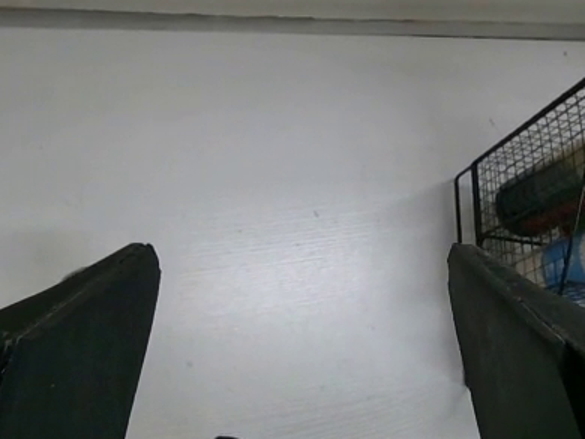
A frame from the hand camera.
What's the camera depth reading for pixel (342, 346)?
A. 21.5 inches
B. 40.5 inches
A
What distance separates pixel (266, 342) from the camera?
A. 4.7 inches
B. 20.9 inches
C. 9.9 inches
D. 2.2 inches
B
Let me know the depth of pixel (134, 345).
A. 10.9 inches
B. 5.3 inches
B
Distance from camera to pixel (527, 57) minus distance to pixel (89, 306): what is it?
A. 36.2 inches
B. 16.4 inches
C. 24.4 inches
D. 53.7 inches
C
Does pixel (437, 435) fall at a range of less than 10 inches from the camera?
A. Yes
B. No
B
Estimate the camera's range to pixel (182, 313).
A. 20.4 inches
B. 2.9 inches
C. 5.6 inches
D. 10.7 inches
A
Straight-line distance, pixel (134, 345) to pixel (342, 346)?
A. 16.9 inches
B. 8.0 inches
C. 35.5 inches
A
